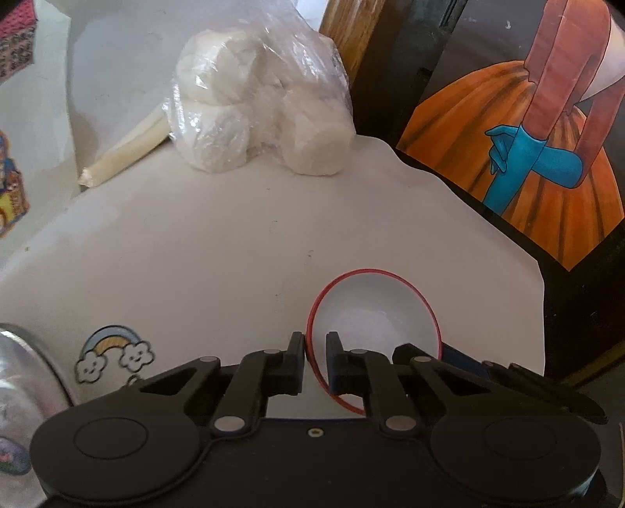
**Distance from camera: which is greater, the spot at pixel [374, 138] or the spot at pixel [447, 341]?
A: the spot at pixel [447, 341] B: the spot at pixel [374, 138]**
B

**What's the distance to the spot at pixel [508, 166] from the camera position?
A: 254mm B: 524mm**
B

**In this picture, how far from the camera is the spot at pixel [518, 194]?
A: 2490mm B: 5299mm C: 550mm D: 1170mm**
C

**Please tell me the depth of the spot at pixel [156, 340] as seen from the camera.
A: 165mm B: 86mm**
A

